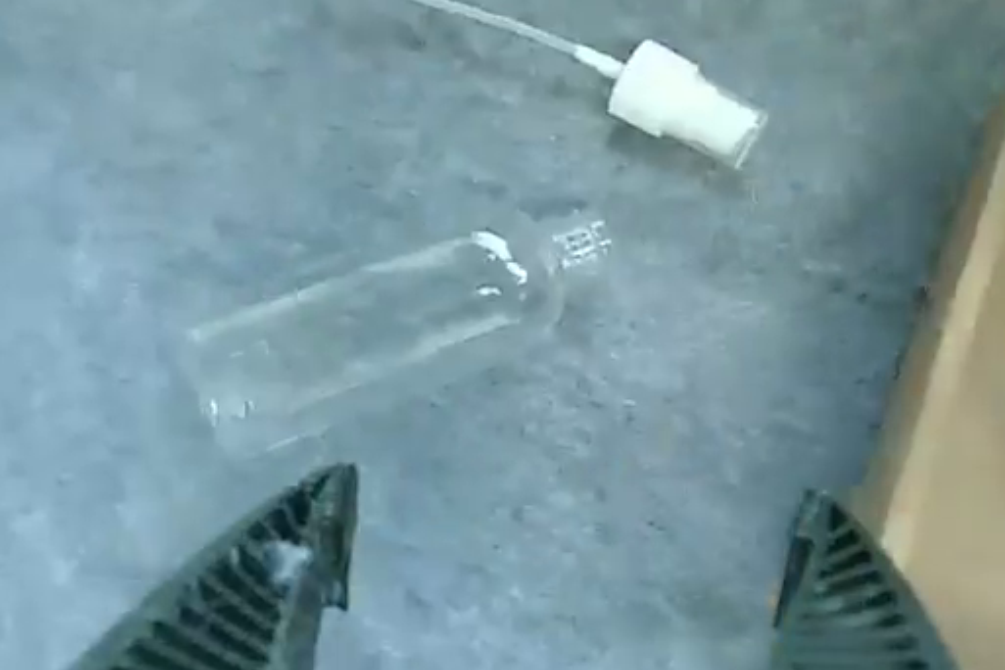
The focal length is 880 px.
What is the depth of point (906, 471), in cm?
17.6
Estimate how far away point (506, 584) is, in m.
0.223
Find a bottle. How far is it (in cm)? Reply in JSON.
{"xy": [367, 330], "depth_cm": 25.3}
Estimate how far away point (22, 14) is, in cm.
31.7
